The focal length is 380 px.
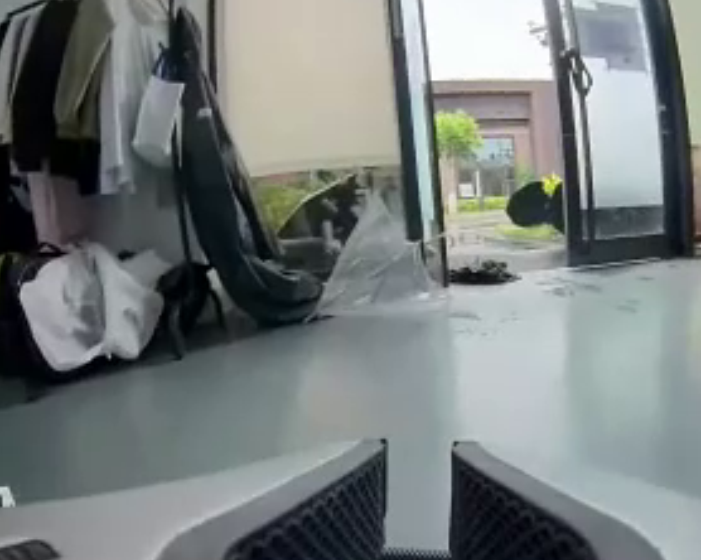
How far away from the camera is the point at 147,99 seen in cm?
118.6

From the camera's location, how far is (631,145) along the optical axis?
1.732 m

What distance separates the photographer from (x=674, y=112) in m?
1.633

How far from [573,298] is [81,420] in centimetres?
164.7

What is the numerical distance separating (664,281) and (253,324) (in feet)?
5.980

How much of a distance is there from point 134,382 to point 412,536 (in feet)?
3.162

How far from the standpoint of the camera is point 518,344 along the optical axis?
0.990m

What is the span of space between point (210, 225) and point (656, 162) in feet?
7.807

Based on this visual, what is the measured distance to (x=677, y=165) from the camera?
170.0 cm

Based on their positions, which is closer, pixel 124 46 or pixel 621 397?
pixel 621 397

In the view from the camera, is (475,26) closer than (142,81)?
No

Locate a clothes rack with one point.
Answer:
(76, 79)

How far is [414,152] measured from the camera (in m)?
1.764

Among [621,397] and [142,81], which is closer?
[621,397]

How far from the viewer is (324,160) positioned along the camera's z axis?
1.867 meters

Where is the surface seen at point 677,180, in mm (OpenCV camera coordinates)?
(1921, -591, 1719)

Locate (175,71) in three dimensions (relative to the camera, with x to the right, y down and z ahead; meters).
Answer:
(-0.674, -0.760, 1.284)

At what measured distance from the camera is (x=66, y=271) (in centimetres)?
112.5
